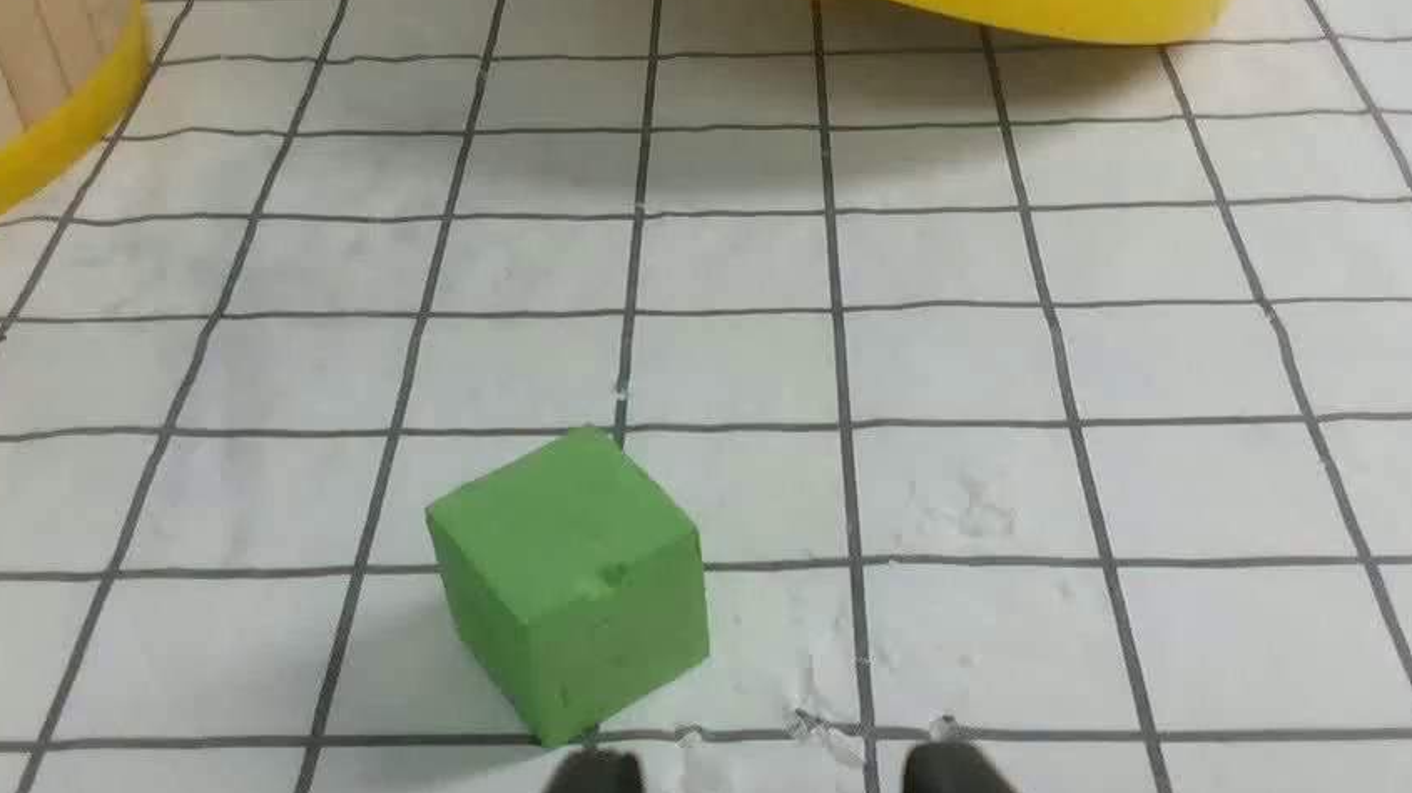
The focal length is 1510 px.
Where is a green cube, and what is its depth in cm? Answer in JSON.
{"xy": [570, 581], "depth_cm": 24.4}
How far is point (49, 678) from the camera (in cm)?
28.0
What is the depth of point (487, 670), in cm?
27.5
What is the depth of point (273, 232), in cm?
38.3
